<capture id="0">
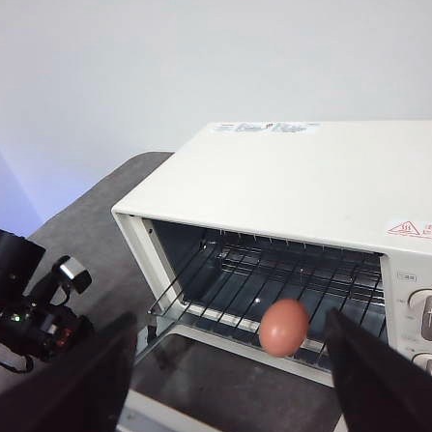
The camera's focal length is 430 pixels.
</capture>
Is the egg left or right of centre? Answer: Right.
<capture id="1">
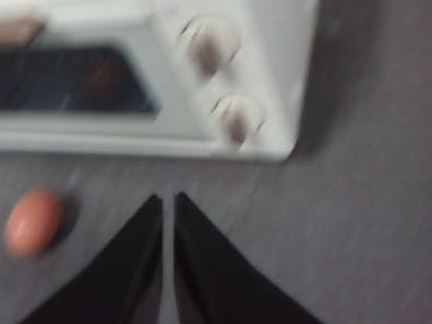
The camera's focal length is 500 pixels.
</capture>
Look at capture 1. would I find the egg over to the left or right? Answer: Left.
